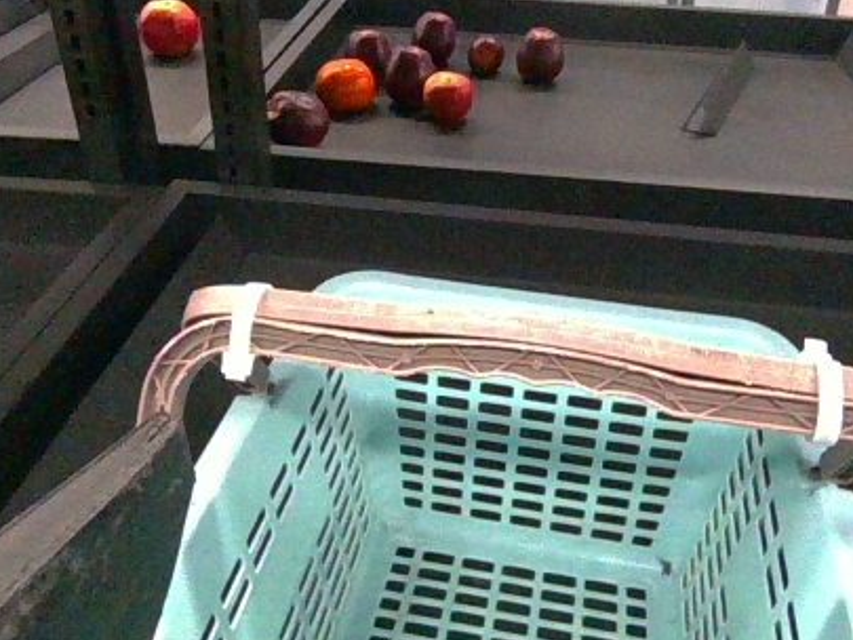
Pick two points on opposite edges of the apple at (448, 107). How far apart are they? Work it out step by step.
Physical size ≈ 7.8 cm
Endpoints: (448, 72), (448, 127)
Apparent size = 127 - 72 = 55 px
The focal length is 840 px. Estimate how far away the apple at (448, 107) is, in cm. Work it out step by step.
Depth = focal length · physical size / apparent size = 840 · 7.8 / 55 = 119.1 cm
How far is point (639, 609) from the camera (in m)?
0.548
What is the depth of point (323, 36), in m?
1.401
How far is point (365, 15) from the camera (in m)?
1.621
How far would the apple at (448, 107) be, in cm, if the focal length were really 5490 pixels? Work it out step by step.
Depth = focal length · physical size / apparent size = 5490 · 7.8 / 55 = 778.6 cm
